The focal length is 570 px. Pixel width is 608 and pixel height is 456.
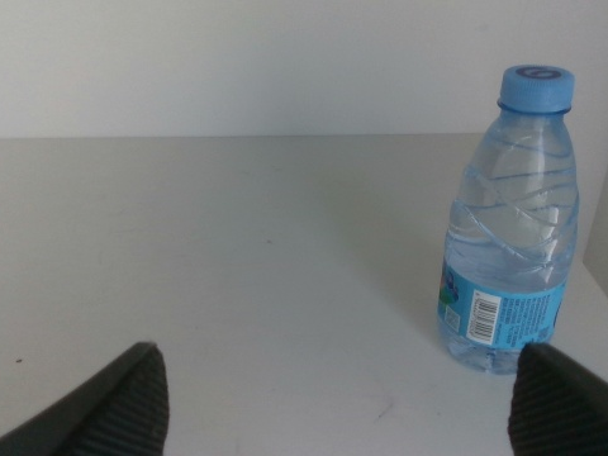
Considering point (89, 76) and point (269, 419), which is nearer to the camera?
point (269, 419)

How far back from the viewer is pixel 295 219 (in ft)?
1.581

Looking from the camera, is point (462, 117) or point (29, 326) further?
point (462, 117)

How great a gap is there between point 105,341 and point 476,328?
22.0 cm

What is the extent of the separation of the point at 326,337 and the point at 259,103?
32.9 cm

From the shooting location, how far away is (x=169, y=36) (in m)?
0.568

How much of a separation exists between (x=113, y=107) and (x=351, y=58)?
0.254 m

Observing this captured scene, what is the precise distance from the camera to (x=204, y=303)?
1.266 ft

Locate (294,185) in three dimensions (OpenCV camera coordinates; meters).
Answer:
(-0.009, -0.040, 0.540)

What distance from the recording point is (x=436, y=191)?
1.713 ft

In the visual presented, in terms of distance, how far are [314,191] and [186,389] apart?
0.832ft

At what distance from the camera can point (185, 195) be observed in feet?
1.719

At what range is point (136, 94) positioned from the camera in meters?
0.599

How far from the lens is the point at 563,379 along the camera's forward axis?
97 millimetres

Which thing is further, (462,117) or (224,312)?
(462,117)

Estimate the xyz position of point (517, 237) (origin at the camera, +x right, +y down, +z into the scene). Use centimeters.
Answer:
(10.1, 0.5, 27.2)

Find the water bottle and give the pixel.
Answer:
[508, 241]

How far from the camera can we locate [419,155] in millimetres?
594
